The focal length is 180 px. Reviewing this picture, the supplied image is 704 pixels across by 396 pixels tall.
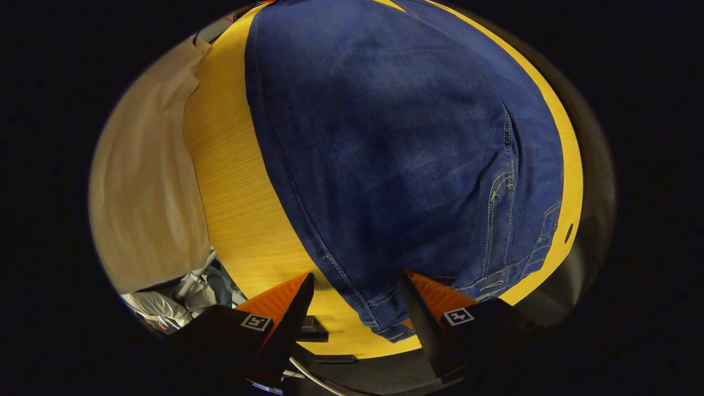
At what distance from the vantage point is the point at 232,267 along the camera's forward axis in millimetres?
142

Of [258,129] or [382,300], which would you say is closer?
[258,129]

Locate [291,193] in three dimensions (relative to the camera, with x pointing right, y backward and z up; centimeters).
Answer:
(-4.3, -11.9, 0.7)

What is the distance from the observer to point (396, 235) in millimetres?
128

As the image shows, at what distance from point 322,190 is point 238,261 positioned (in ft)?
0.400

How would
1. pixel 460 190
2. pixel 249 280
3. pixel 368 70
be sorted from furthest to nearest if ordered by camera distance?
pixel 249 280
pixel 460 190
pixel 368 70

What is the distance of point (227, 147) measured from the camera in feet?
0.370

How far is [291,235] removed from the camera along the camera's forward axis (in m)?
0.131

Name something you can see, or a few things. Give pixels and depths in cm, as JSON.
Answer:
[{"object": "waistband", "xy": [385, 324], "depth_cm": 14.6}]

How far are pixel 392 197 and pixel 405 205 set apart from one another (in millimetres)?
12

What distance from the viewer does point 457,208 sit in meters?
0.124

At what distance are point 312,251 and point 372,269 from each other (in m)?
0.050

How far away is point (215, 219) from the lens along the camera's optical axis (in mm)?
129

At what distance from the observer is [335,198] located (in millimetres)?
120

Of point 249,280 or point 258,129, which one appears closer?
point 258,129

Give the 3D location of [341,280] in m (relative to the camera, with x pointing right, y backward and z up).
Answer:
(-0.010, -0.134, -0.074)

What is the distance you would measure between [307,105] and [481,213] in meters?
0.168

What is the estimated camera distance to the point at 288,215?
0.123m
